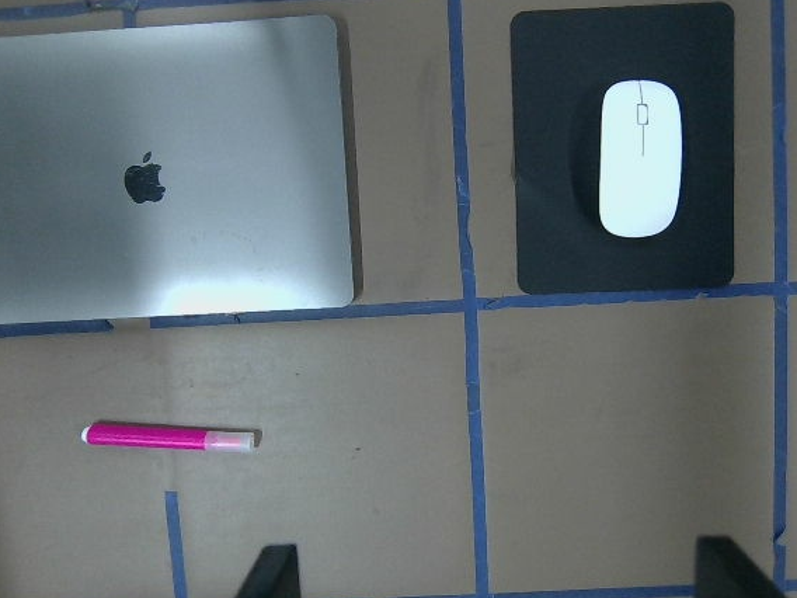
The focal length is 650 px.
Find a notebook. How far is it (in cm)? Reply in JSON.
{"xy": [244, 122], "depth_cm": 48.9}
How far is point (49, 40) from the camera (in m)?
0.484
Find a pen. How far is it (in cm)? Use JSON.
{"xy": [170, 440], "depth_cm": 51.4}
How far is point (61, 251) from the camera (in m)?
0.501
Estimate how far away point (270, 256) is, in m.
0.499
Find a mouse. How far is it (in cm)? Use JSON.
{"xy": [639, 157], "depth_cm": 46.9}
